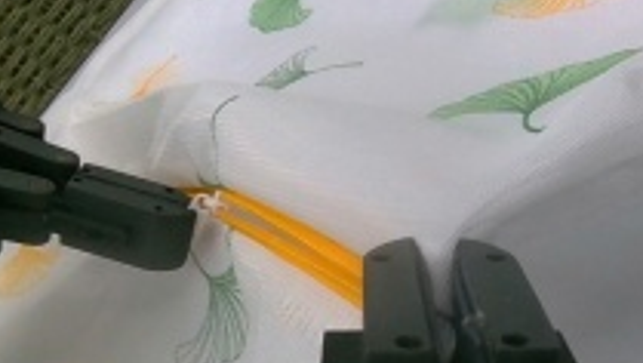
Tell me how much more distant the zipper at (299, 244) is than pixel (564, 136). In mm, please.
The front-to-back separation from pixel (564, 136) back to the zipper at (299, 244) is 47 millimeters.

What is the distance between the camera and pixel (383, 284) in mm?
The distance between the lens and pixel (383, 284) is 95 millimeters.

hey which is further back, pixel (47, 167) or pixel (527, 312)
Between pixel (47, 167) and pixel (527, 312), the object deeper in the scene is pixel (47, 167).

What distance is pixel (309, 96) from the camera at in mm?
The distance between the lens and pixel (309, 96) is 304 millimeters.

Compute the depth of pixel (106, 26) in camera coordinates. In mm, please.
The distance between the lens and pixel (106, 26) is 492 millimeters.

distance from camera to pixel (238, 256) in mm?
The distance between the lens and pixel (238, 256) is 239 millimeters.

